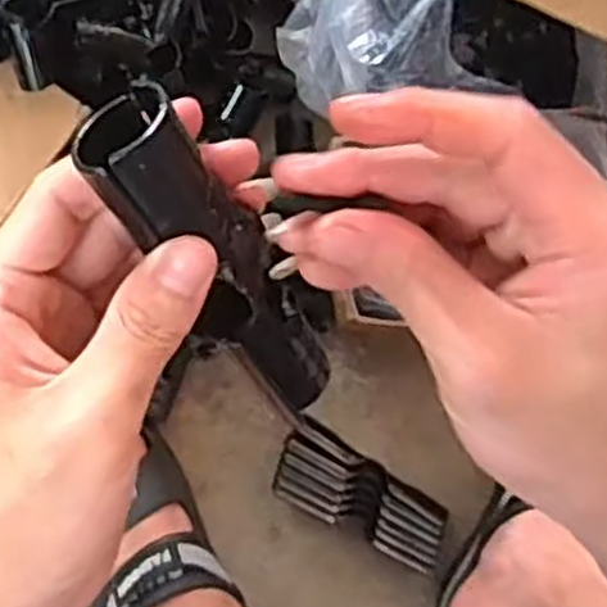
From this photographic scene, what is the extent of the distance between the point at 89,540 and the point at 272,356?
83 millimetres

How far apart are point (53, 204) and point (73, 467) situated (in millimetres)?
75

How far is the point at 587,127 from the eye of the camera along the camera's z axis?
0.730 meters

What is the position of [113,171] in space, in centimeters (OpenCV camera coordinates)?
(-5.0, -3.5, 25.0)

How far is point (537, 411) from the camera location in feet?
0.890

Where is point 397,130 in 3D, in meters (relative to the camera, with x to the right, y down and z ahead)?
(0.025, -0.047, 0.261)

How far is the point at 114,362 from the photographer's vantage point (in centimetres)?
26.5

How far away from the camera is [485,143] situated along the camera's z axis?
25.8cm

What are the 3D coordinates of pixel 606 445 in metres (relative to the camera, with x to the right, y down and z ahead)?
(0.081, 0.037, 0.277)

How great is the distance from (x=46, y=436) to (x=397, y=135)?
12.3cm

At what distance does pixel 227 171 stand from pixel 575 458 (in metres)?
0.127

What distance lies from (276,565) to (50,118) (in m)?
0.379

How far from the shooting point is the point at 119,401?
263 millimetres

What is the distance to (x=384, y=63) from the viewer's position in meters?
0.694

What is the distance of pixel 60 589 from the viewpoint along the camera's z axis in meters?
0.277

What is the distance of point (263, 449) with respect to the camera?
0.770 metres

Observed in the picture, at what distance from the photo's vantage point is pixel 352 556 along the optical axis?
2.540ft
